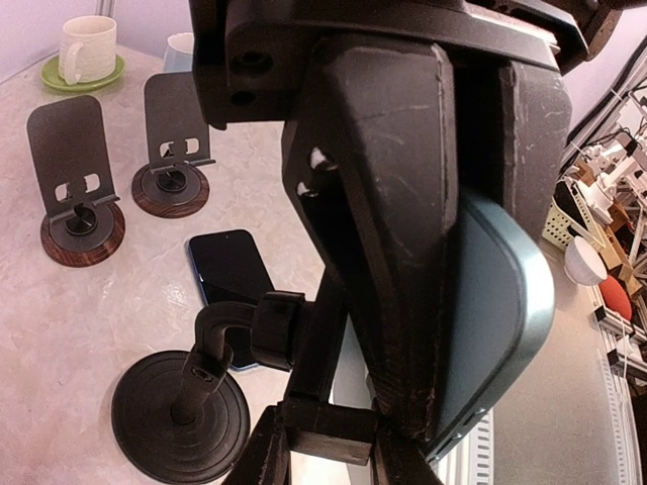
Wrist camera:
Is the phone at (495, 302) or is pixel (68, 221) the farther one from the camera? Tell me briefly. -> Pixel (68, 221), it's more distant.
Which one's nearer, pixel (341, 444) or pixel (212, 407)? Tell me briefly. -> The closer one is pixel (341, 444).
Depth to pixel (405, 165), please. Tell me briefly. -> Looks like 5.4 centimetres.
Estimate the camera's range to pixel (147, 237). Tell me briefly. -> Somewhere near 33.8 centimetres.
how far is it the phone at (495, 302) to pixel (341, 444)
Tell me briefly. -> Just about 4.8 centimetres.
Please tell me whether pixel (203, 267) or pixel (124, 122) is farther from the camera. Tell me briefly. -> Probably pixel (124, 122).
